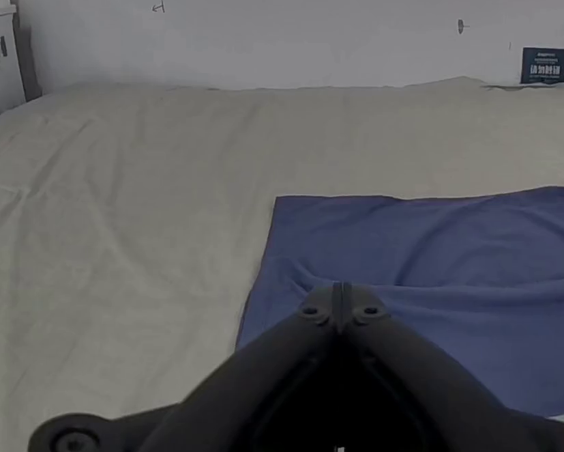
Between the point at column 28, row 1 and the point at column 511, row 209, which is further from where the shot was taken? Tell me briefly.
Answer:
That's the point at column 28, row 1.
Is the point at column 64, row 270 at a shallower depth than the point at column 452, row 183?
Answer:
yes
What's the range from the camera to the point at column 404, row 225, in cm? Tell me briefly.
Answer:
Its depth is about 46.3 centimeters.
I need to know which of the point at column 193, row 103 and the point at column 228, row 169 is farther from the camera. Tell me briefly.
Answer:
That's the point at column 193, row 103.
